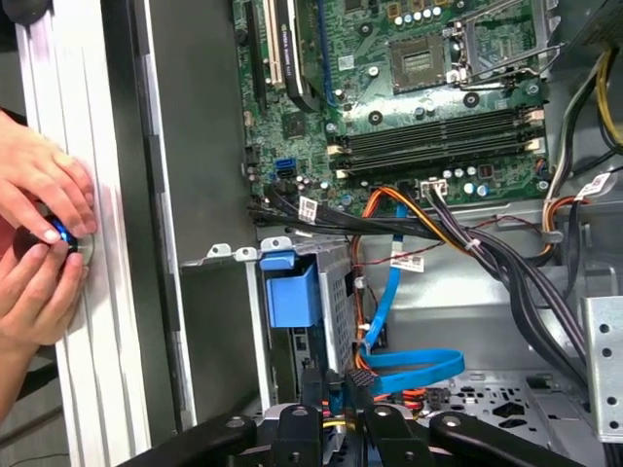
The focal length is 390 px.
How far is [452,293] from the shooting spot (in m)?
0.328

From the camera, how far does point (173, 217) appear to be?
0.699 feet

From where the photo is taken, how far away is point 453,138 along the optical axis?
300 mm

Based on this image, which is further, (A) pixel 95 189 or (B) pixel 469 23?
(A) pixel 95 189

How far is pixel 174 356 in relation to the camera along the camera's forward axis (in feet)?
0.692

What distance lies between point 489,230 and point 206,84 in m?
0.248

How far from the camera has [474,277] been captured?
0.323m

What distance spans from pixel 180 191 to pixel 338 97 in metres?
0.173

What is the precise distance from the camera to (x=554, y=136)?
0.947ft

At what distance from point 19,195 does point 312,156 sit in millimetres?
306

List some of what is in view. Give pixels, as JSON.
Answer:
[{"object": "blue flat cable", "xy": [421, 376]}]

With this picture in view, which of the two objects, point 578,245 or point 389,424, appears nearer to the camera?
point 389,424

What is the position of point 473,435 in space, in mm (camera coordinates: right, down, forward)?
(43, 52, 101)

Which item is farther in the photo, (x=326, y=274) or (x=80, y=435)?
(x=80, y=435)

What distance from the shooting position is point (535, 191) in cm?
29.1

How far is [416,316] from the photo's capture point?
1.108 ft

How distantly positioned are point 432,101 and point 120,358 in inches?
16.66

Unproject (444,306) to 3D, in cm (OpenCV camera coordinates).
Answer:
(11.6, 5.9, 33.1)
